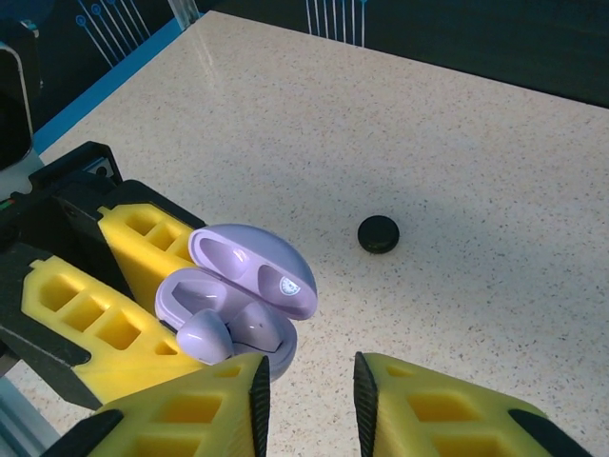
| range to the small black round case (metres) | 0.44 |
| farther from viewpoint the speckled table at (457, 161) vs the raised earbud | speckled table |
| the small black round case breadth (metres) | 0.05 |
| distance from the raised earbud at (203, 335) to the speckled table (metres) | 0.48 |
